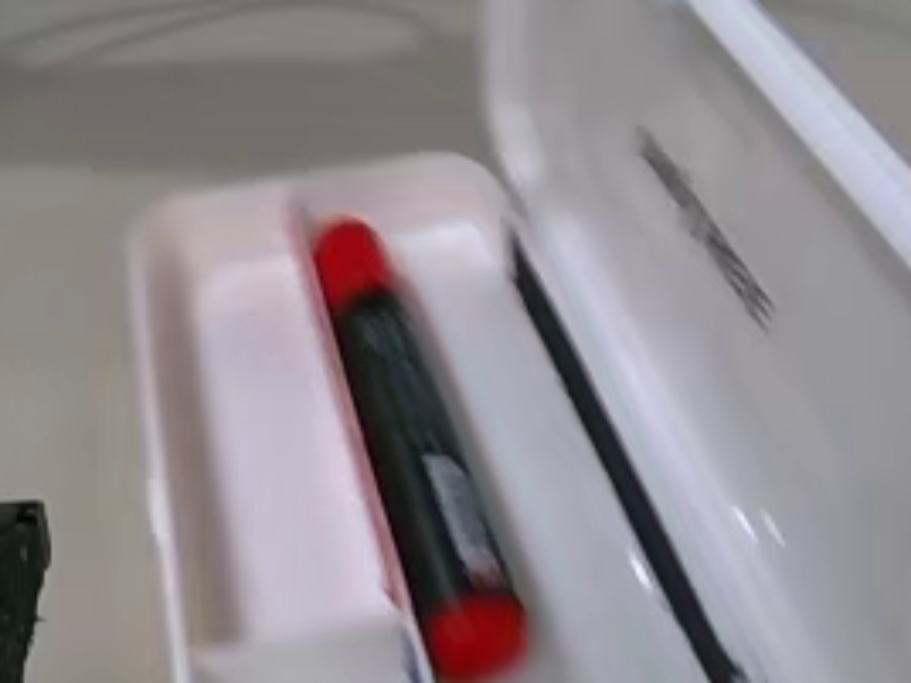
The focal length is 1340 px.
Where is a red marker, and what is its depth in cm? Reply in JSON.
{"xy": [467, 603], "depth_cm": 21.1}
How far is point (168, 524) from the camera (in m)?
0.244
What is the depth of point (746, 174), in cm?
19.0
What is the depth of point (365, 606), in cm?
24.0
